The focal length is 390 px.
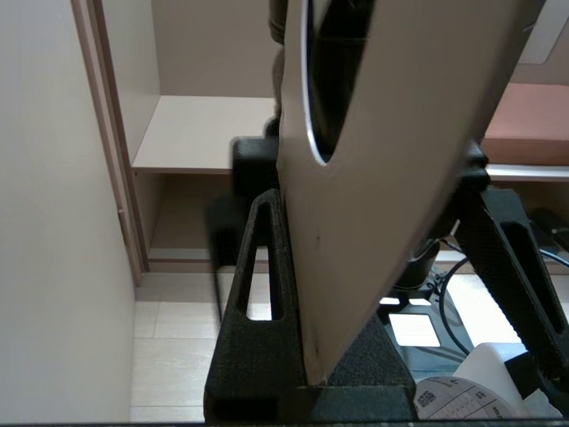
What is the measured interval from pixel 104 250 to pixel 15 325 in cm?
41.6

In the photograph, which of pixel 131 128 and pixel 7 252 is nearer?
pixel 7 252

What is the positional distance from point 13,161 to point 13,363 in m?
0.264

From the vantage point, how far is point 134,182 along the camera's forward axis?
1.050 meters

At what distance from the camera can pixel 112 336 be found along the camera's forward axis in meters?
0.875

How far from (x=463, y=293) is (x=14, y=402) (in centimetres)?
130.2

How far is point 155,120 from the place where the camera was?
1.236 metres

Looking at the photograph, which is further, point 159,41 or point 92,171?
point 159,41

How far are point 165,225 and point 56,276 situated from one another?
0.714 metres

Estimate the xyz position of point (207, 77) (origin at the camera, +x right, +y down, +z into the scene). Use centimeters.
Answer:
(-27.7, -48.9, 139.1)

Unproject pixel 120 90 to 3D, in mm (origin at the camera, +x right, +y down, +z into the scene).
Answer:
(-397, -299, 916)

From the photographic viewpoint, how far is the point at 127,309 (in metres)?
1.057

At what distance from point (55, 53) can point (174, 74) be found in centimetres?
74.9

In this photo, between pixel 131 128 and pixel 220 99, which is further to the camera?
pixel 220 99

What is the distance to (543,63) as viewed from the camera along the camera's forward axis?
1.472 m

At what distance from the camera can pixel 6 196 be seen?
471 mm

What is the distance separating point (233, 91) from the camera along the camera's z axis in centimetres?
143.1

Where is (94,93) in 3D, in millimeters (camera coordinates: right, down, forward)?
(-430, -273, 848)

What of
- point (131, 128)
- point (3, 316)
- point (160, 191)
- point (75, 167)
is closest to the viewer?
point (3, 316)

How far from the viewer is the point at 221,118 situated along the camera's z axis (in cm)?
130.8

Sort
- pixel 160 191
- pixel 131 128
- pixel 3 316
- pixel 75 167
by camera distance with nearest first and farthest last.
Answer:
pixel 3 316 < pixel 75 167 < pixel 131 128 < pixel 160 191

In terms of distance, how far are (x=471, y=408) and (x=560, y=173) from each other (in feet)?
3.764

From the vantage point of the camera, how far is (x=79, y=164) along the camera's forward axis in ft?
2.460
